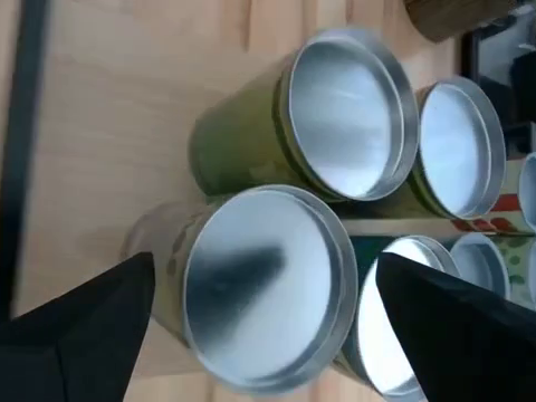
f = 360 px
In the end effector frame, what up/down move lines me up with the grey-topped round metal can at column 449, row 189?
=> Relative to where the jaws point in the wrist view, the grey-topped round metal can at column 449, row 189 is 0.4 centimeters up.
what is distance of the grey-topped round metal can at column 449, row 189 to the camera
=> The estimated depth of the grey-topped round metal can at column 449, row 189 from the camera is 16.2 centimeters.
is the gripper right of the grey-topped round metal can at column 449, row 189
True or false?
=> False
